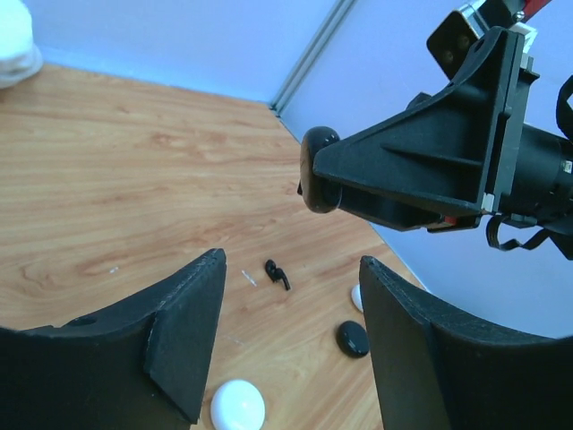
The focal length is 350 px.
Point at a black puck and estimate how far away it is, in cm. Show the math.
Position in the image: (351, 335)
Endpoints: (348, 320), (356, 357)
Span in pixels = √((356 − 348)² + (357 − 320)²) = 38 px
Real span ≈ 4.6 cm
Depth = focal length × real span ÷ span in pixels = 350 × 4.6 ÷ 38 = 42.4 cm
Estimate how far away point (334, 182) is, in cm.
18.1
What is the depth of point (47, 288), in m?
0.294
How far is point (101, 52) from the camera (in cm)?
56.0
